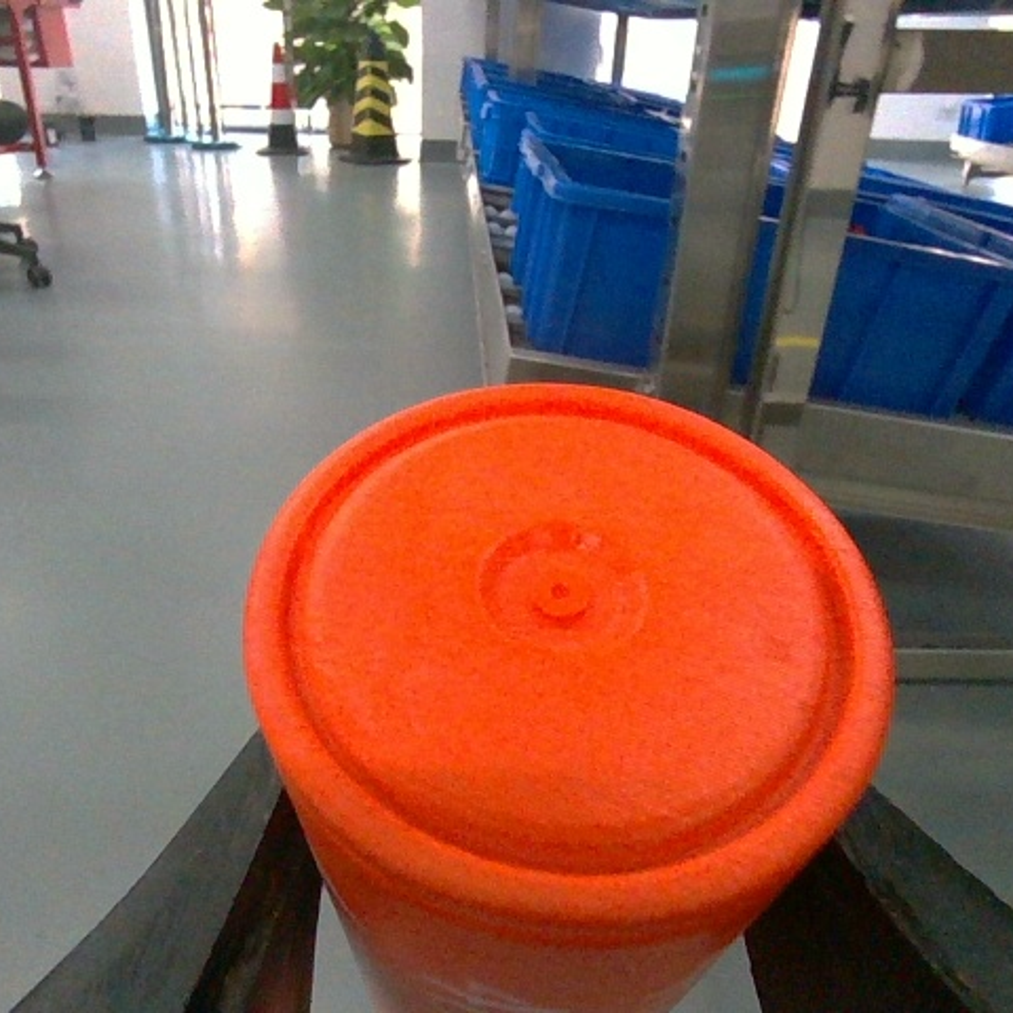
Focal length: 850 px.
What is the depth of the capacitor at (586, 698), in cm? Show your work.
Actual span: about 4.7 cm
Opposite edges: (252, 698), (891, 698)
Apparent span = 891 - 252 = 639 px
Distance from the camera = focal length * actual span / apparent span = 850 * 4.7 / 639 = 6.3 cm
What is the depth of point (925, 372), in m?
0.85
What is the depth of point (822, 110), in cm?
59.3
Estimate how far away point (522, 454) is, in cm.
7.0
